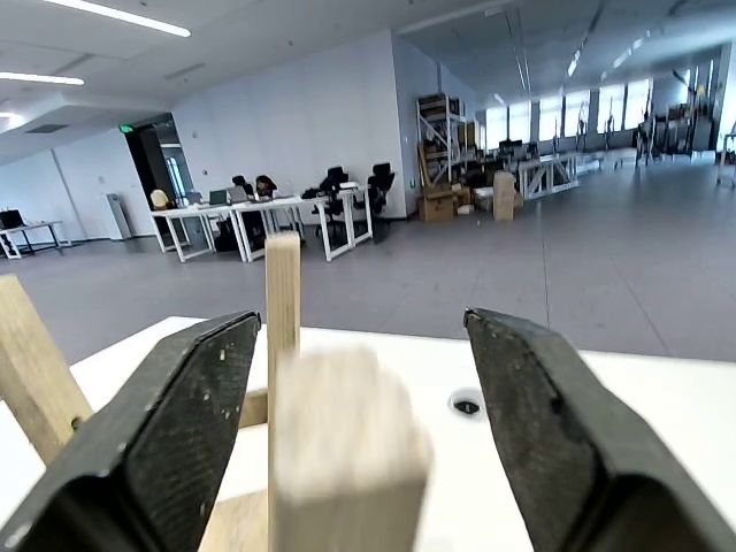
Query: Judging by depth only, is the surface at (507, 436) nearer to the viewer than the surface at (715, 480)? Return a boolean.
Result: true
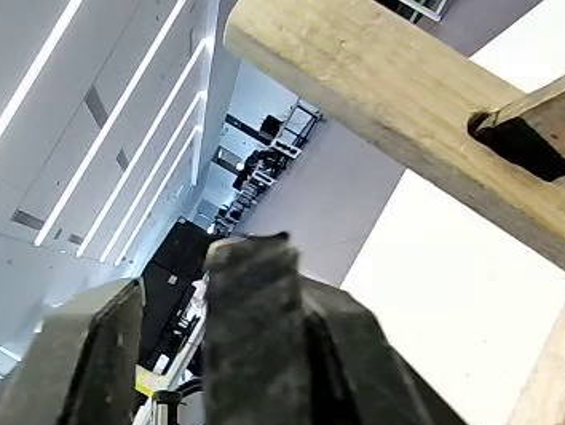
Query: Judging by depth only, is the surface at (396, 56) nearer to the viewer than the surface at (524, 344)? Return a boolean.
Result: true
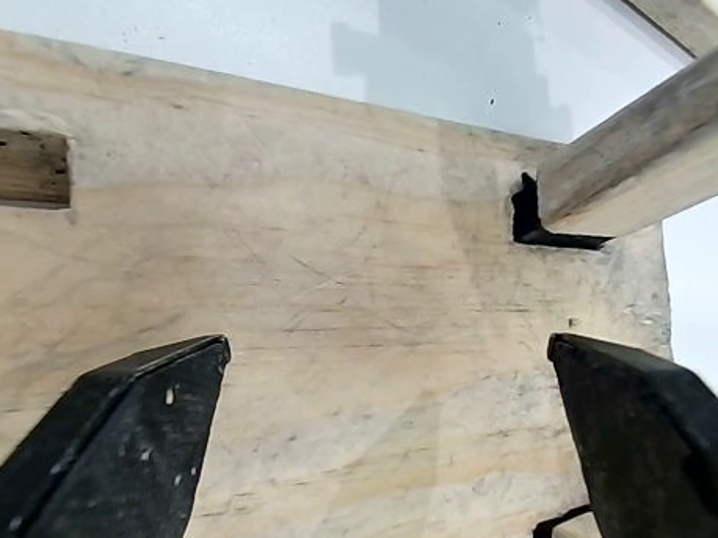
Query: Judging by depth only, is the surface at (502, 87) nearer to the viewer than the surface at (420, 422)? Return a boolean.
Result: false
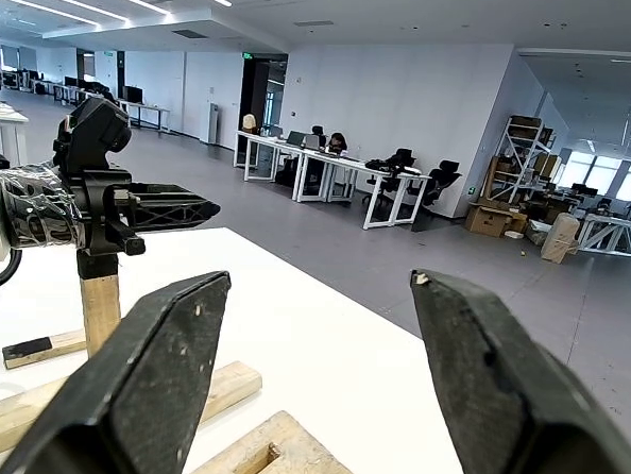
Query: Judging by depth only, is the surface at (131, 192) nearer to the viewer than the surface at (68, 366)? Return a boolean.
Result: true
